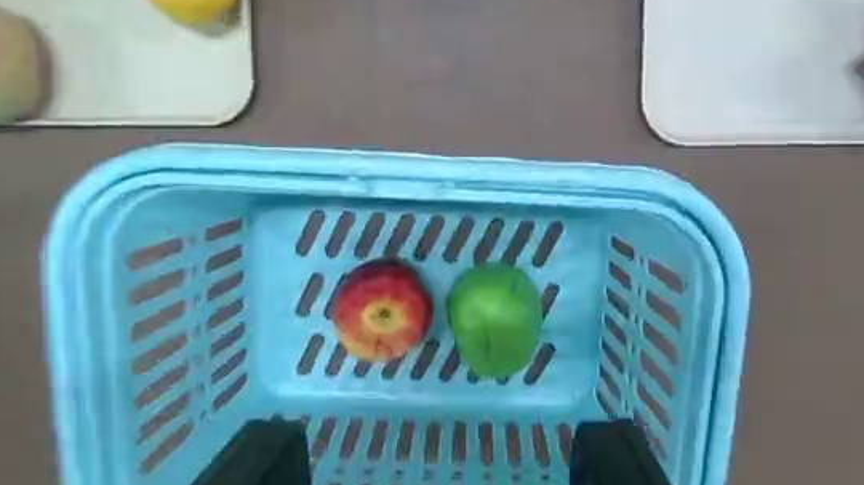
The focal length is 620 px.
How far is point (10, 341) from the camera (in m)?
0.466
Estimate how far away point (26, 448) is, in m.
0.483
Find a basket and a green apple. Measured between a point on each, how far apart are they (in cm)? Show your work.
Basket: pixel (197, 258), depth ≈ 37.4 cm
Green apple: pixel (496, 314), depth ≈ 39.3 cm
Difference in the image plane ≈ 18.5 cm
Depth difference = 39.3 - 37.4 = 1.9 cm
Distance = sqrt(difference in the image plane^2 + depth difference^2) = sqrt(18.5^2 + 1.9^2) = 18.6 cm
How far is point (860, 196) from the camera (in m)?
0.452
